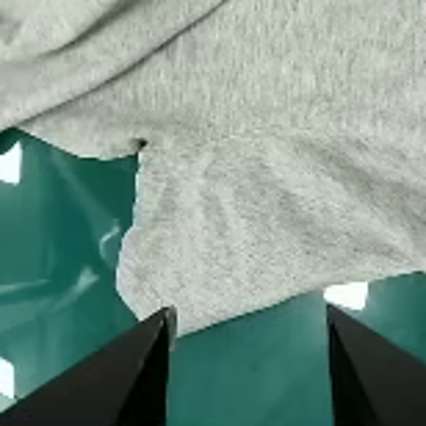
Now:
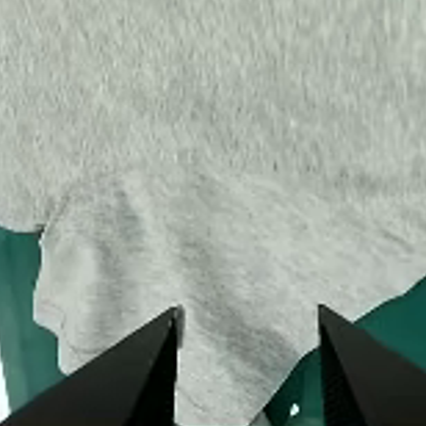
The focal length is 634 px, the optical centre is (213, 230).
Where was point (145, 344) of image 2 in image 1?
on the gripper
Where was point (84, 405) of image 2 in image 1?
on the gripper
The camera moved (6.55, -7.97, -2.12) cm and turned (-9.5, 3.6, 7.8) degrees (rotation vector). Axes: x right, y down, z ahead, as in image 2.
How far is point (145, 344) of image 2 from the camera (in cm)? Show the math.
Match in image 1: it moves with the camera, so can't triangulate
Depth by eye ≈ 14.0 cm
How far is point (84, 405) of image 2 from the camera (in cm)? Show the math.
Match in image 1: it moves with the camera, so can't triangulate
Depth by eye ≈ 11.0 cm
